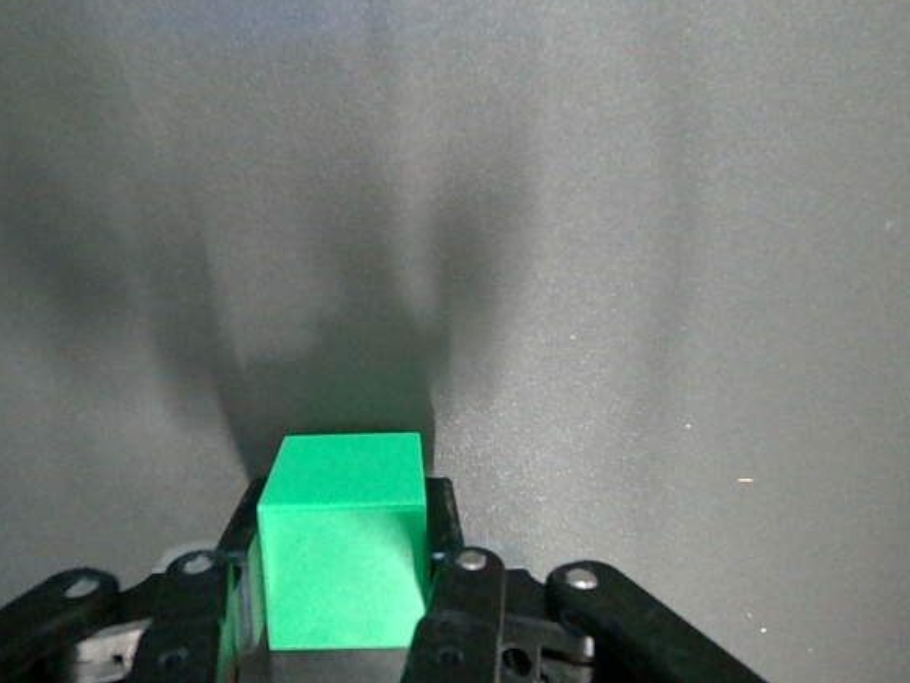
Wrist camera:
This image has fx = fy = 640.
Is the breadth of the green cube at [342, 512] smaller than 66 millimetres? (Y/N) Y
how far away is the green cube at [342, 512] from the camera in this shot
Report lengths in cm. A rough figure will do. 13
